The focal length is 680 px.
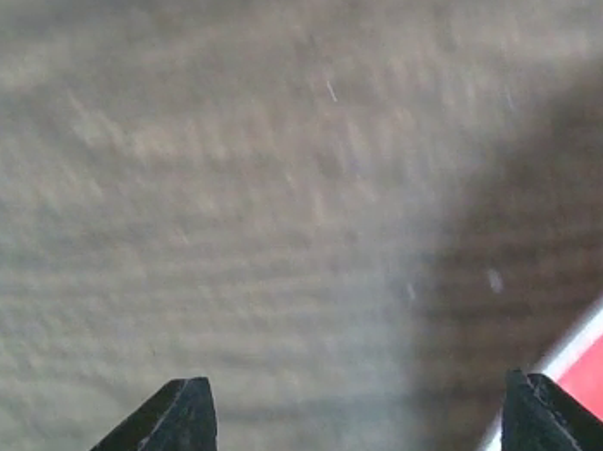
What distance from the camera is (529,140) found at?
0.18 metres

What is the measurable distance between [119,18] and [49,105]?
0.110 ft

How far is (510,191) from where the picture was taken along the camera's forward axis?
190 millimetres

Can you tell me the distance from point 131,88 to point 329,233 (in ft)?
0.23

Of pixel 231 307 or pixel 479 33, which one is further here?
pixel 231 307

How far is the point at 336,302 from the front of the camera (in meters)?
0.20

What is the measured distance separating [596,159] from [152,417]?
150mm

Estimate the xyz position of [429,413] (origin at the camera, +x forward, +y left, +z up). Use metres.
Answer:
(0.210, -0.040, -0.058)

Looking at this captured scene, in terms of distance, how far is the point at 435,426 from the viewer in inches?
8.31

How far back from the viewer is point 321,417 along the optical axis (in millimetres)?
215

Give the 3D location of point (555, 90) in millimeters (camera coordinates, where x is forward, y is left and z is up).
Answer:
(181, -71, 38)

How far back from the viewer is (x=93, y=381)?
0.22 metres

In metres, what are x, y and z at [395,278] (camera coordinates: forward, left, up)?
(0.200, -0.028, -0.015)

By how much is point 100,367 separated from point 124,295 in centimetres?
2.6

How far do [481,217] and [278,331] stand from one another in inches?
2.75

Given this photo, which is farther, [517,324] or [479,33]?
[517,324]

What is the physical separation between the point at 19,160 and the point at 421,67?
0.12m

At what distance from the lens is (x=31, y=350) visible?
220 mm

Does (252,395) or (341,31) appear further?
(252,395)

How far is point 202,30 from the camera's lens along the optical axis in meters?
0.19

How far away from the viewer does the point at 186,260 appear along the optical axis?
0.21 meters
